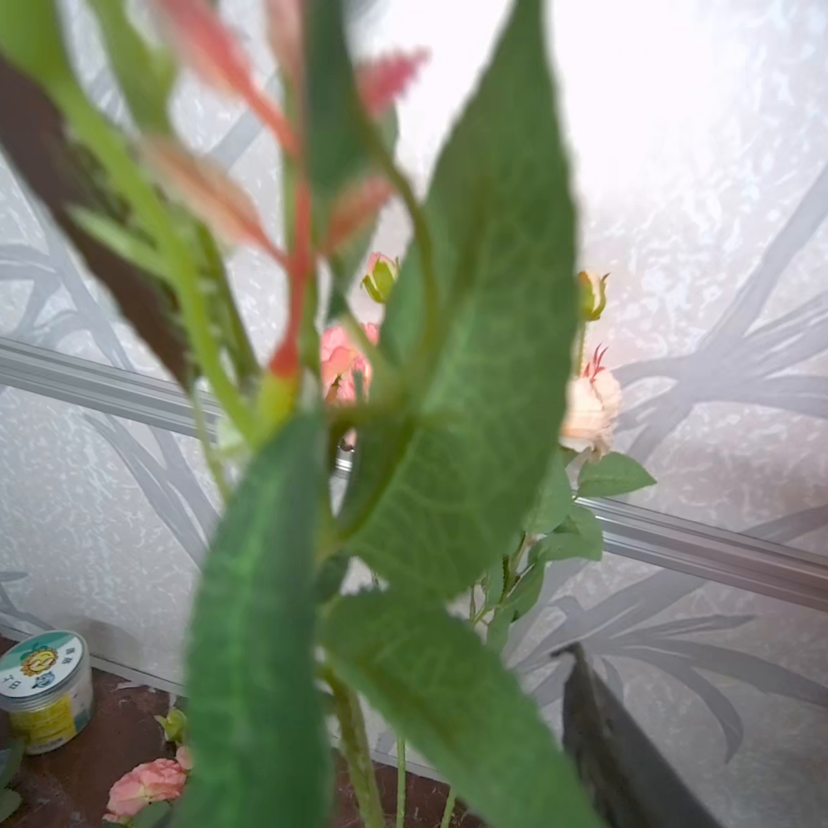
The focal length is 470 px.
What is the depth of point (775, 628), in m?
0.443
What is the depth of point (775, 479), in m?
0.390
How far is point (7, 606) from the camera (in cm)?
63.2
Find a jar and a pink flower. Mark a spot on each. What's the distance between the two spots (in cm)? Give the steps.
Jar: pixel (40, 682), depth ~ 49.3 cm
Pink flower: pixel (154, 783), depth ~ 45.8 cm
Gap in the image plane ~ 16.1 cm
Depth gap = 49.3 - 45.8 = 3.5 cm
Straight-line distance = sqrt(gap in the image plane**2 + depth gap**2) = sqrt(16.1**2 + 3.5**2) = 16.5 cm
